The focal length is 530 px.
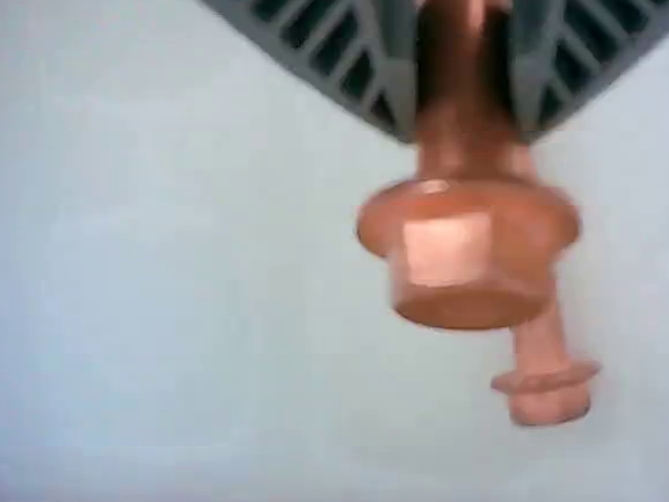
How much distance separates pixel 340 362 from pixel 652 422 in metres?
0.16

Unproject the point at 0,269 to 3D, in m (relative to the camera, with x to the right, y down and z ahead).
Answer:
(-0.116, 0.006, 0.180)

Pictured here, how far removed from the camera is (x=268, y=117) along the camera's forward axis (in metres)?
0.20

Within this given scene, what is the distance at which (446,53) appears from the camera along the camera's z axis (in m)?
0.09

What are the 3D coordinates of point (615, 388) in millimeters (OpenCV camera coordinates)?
(130, 64, 253)

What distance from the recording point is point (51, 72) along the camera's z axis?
0.18 metres

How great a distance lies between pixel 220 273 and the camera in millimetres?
201

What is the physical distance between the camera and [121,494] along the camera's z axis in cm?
19.3

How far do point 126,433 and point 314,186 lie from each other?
0.12m

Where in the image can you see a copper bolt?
[468,255]

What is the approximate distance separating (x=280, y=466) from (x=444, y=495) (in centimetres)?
7.4

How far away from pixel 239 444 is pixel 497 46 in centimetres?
17.2

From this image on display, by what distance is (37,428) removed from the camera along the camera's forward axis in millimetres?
185

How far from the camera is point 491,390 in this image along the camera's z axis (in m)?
0.24

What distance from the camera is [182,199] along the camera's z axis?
19.6cm
